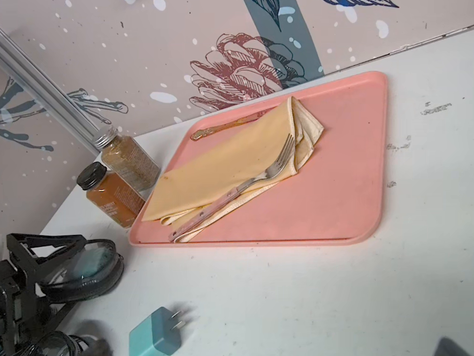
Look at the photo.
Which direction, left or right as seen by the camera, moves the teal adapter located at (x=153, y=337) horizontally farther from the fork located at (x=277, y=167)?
left

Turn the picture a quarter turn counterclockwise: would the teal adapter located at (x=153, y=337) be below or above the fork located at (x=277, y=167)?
below

